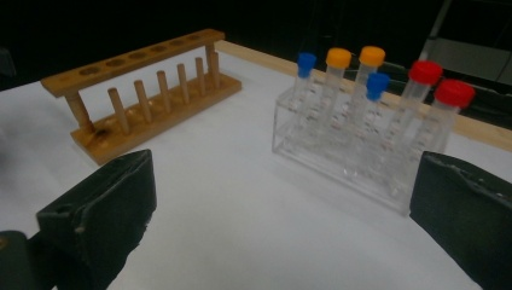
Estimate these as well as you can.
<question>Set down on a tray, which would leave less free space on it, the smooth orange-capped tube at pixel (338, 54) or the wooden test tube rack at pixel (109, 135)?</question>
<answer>the wooden test tube rack</answer>
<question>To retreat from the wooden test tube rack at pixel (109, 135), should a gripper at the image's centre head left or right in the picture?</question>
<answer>right</answer>
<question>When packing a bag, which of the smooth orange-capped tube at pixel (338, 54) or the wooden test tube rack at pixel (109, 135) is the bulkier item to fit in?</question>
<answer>the wooden test tube rack</answer>
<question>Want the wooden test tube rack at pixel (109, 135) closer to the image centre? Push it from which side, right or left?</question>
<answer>left</answer>
